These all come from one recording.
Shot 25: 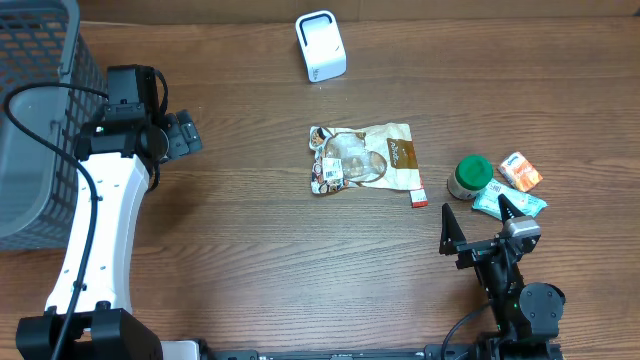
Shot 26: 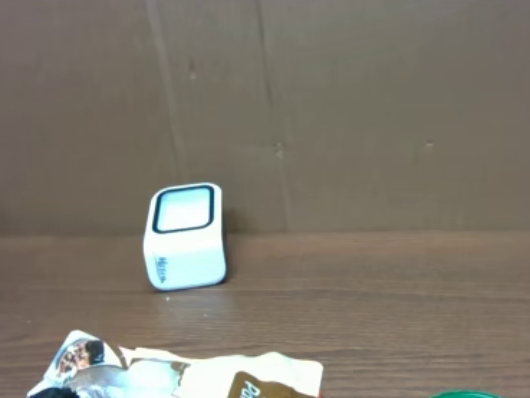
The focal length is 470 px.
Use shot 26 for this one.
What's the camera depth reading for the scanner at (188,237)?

Depth: 0.518 m.

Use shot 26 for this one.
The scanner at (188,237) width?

Best guess: 0.091 m.

